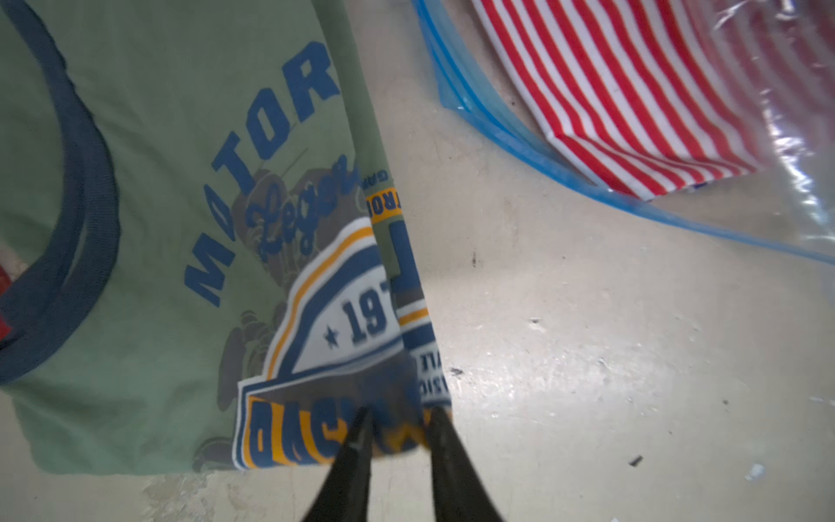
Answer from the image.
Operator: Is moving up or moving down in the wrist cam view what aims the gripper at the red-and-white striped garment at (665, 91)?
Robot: up
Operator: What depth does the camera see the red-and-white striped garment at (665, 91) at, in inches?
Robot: 5.8
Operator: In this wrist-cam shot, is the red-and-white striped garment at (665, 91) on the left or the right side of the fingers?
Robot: right
